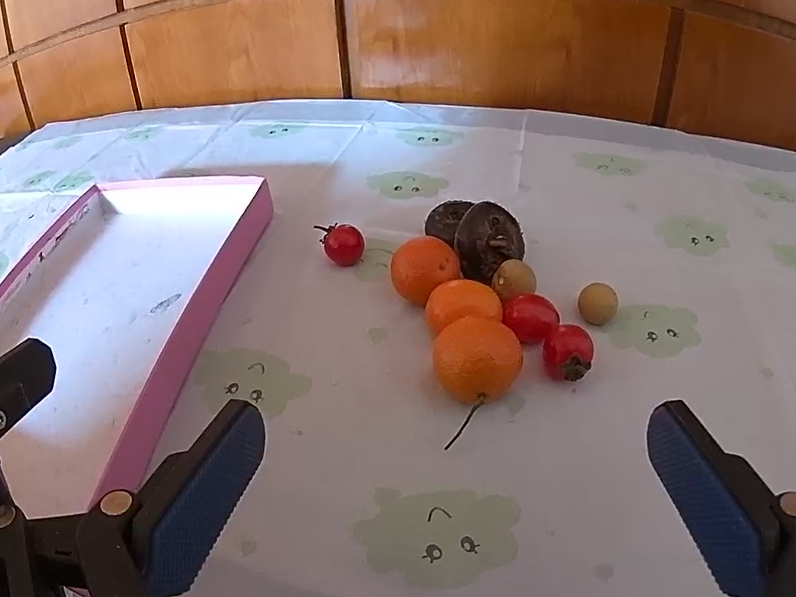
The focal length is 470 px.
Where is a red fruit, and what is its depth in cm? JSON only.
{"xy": [570, 345], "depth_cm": 22.3}
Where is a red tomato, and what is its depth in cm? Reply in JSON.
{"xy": [343, 242], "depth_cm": 29.4}
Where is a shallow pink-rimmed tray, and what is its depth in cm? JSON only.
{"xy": [130, 242], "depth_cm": 30.8}
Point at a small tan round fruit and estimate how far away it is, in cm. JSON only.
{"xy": [595, 304], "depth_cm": 26.0}
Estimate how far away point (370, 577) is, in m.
0.151
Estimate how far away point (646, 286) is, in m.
0.293
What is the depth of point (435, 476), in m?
0.190
